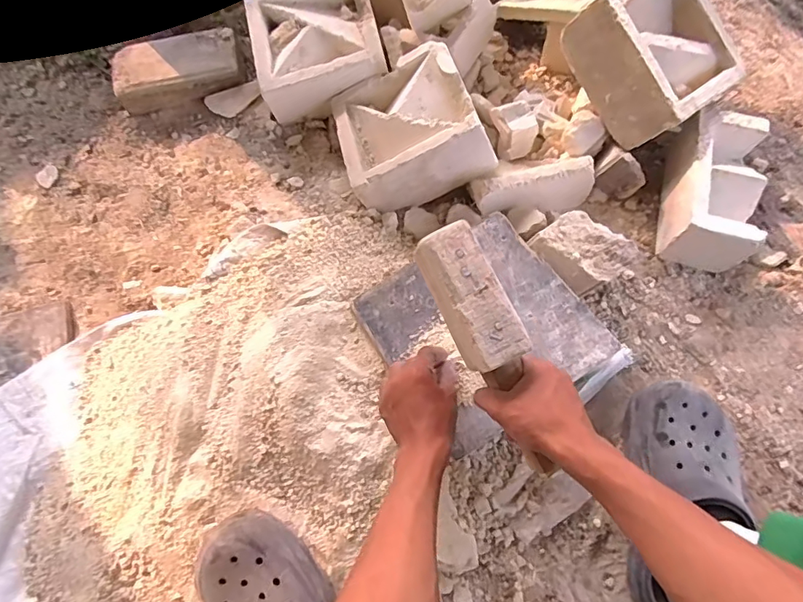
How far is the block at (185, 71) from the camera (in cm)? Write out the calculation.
Edges: (112, 85), (239, 55)
True size ≈ 22.7 cm
Size in pixels = √((239 - 112)² + (85 - 55)²) = 130 px
Focal length ≈ 490 px
Depth = focal length × true size / size in pixels = 490 × 22.7 / 130 = 85.6 cm
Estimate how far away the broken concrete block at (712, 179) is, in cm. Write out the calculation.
Edges: (726, 110), (707, 271)
True size ≈ 23.3 cm
Size in pixels = √((726 - 707)² + (271 - 110)²) = 162 px
Depth = focal length × true size / size in pixels = 490 × 23.3 / 162 = 70.5 cm
